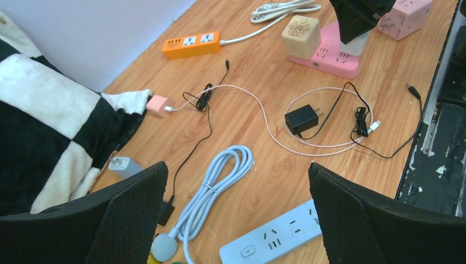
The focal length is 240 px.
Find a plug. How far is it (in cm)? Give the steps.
Location: (301, 118)
Opposite edges: (288, 127), (315, 111)
Size in the image = sqrt((315 - 288)^2 + (127 - 111)^2) = 31 px
Physical size ≈ 5.4 cm
Distance = focal length * physical size / size in the image = 240 * 5.4 / 31 = 41.8 cm
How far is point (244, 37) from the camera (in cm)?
61.2
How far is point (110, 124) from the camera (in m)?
0.499
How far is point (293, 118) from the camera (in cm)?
41.5
